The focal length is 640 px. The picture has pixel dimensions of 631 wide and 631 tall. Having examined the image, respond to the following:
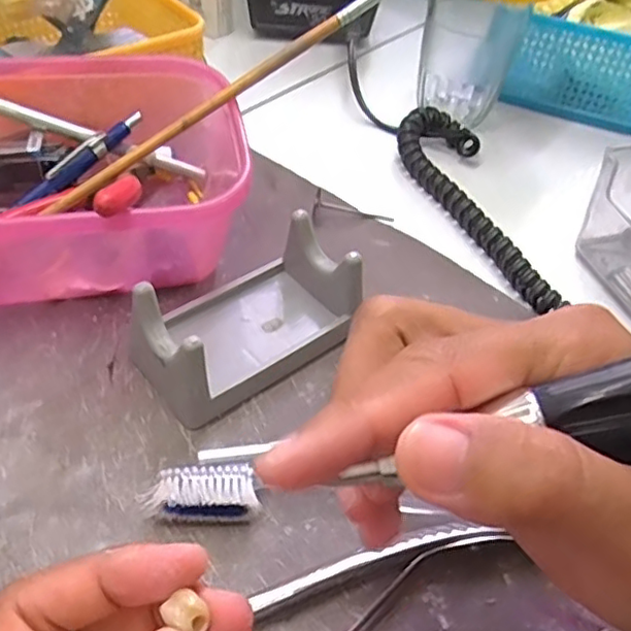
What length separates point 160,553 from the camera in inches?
5.99

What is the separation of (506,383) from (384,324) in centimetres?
3.6

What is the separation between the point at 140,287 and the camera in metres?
0.251

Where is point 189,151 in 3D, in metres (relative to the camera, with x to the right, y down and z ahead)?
(-0.068, -0.089, 0.348)

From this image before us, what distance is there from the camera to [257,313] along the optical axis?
0.975 ft

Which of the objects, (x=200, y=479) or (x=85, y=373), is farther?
(x=85, y=373)

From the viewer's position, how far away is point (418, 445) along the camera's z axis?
0.418 ft

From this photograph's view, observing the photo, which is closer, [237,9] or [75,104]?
[75,104]

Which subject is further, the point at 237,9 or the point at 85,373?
the point at 237,9

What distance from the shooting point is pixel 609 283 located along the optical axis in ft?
1.119

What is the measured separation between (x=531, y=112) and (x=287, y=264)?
25.0 cm

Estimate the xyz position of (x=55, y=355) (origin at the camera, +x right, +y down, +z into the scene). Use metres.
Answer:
(-0.114, 0.017, 0.277)

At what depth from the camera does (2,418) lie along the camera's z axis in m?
0.252

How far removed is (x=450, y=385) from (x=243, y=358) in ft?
0.492

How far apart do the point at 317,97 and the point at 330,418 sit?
0.387 m

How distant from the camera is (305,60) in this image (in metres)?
0.519

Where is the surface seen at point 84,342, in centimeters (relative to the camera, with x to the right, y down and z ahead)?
(-10.3, 1.2, 28.3)

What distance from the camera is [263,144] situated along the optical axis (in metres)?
0.492

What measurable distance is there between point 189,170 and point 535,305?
194 mm

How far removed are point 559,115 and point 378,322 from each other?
365 millimetres

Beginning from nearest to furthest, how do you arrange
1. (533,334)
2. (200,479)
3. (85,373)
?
1. (533,334)
2. (200,479)
3. (85,373)

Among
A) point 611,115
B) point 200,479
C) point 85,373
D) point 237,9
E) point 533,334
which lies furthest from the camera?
point 237,9

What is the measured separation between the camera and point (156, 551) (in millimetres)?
153
